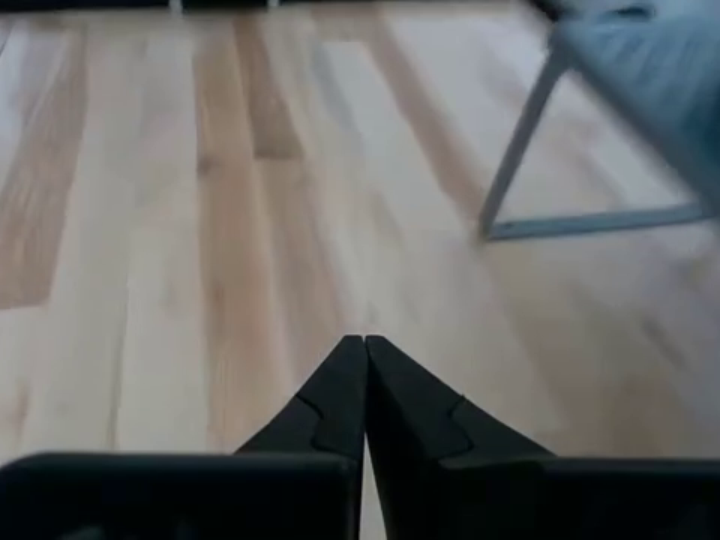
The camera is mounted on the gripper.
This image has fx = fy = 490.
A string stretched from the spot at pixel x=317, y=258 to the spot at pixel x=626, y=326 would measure 19 cm.
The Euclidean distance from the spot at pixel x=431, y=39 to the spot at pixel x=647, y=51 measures 35 cm.
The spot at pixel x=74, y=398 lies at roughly 23 cm from the camera.
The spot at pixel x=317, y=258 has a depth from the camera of 31 cm.
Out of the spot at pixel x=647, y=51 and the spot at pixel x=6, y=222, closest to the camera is the spot at pixel x=647, y=51.
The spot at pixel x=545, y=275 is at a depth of 32 cm.
